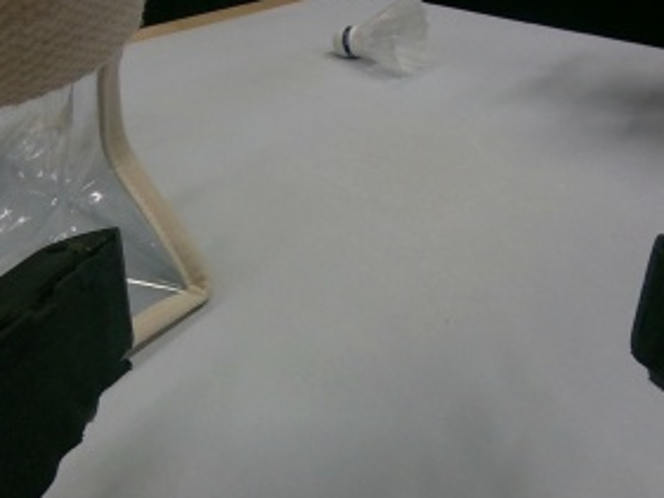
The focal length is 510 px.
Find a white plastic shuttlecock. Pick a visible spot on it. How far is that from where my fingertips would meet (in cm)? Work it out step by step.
Where the fingertips would meet: pixel (377, 265), depth ≈ 11.4 cm
White plastic shuttlecock: pixel (386, 41), depth ≈ 44.6 cm
Ahead = object depth − fingertip depth = 44.6 − 11.4 = 33.2 cm
Right of the fingertips ≈ 3.6 cm
Down from the fingertips ≈ -17.4 cm
Distance = √(ahead² + right² + down²) = √(33.2² + 3.6² + (-17.4)²) = 37.7 cm
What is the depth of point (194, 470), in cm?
15.2
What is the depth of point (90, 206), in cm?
26.0
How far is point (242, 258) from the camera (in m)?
0.232
